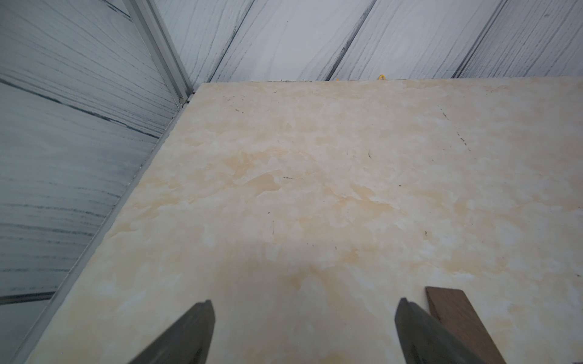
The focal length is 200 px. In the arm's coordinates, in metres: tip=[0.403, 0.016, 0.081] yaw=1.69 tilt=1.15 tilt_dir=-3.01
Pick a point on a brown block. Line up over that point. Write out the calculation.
Brown block: at (457, 318)
Spot straight below the gripper: (301, 331)
Gap right in the picture: about 0.111 m
Gap up in the picture: about 0.005 m
Picture right, in the arm's axes = (cos(yaw), sin(yaw)) = (cos(1.69), sin(1.69)) = (-0.119, 0.993)
Picture up, in the arm's axes = (-sin(yaw), cos(yaw)) = (-0.993, -0.119)
Move = gap right * picture right + gap up * picture up = 0.111 * (-0.119, 0.993) + 0.005 * (-0.993, -0.119) = (-0.018, 0.110) m
New position = tip + move = (0.403, 0.016) + (-0.018, 0.110) = (0.385, 0.126) m
Length of the move = sqrt((-0.018)^2 + 0.110^2) = 0.111 m
Lined up before moving (within 0.02 m)? 0.111 >= 0.02, so no
